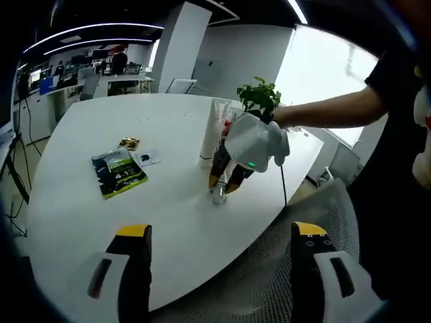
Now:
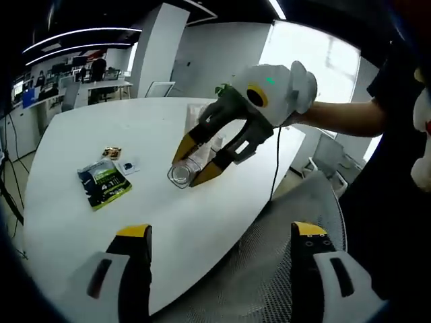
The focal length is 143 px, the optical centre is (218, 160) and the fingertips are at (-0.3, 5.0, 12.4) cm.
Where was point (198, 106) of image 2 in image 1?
[223, 103]
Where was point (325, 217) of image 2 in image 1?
[342, 224]
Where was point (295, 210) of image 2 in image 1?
[311, 217]
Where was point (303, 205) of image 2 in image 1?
[319, 211]
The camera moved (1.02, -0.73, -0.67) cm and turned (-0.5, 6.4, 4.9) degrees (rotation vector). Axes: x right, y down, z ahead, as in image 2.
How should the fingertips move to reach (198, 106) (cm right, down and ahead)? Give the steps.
In image 1: (223, 103)
Lens distortion: small
Corrected for the turn = (223, 103) rotated by (0.5, -6.4, -4.9) degrees = (202, 102)
Shift in x = 202 - 198 = 4 px, too small to triangulate
Estimated depth ~ 31.3 cm
Right of the camera ~ -4.7 cm
Down from the camera ~ -12.6 cm
Offset = (right, down, depth) - fingertips = (-4.7, -12.6, 31.3) - (-0.3, 5.0, 12.4) = (-4.4, -17.6, 18.9) cm
Between the fingers? no
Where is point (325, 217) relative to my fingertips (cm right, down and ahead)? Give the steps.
In image 1: (342, 224)
Lens distortion: too large to triangulate
Estimated depth ~ 17.1 cm
Right of the camera ~ 17.6 cm
Down from the camera ~ 9.4 cm
Offset = (right, down, depth) - fingertips = (17.6, 9.4, 17.1) - (-0.3, 5.0, 12.4) = (17.9, 4.4, 4.7) cm
Between the fingers? no
